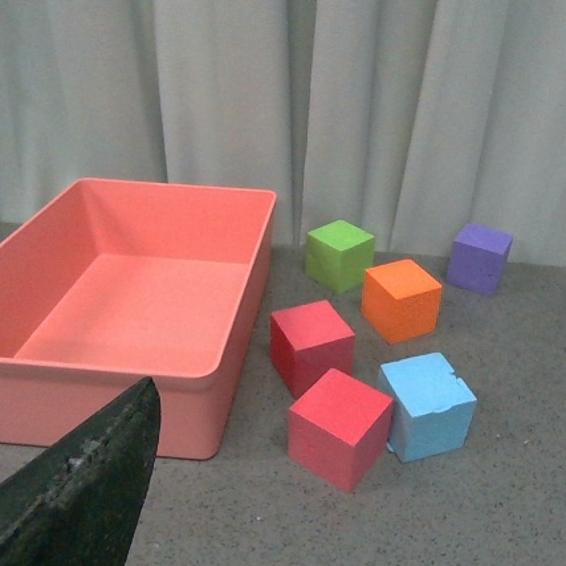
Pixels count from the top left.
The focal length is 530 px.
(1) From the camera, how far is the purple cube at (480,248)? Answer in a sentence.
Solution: By my estimate, the purple cube at (480,248) is 63.0 centimetres from the camera.
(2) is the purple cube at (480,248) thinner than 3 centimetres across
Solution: Nope.
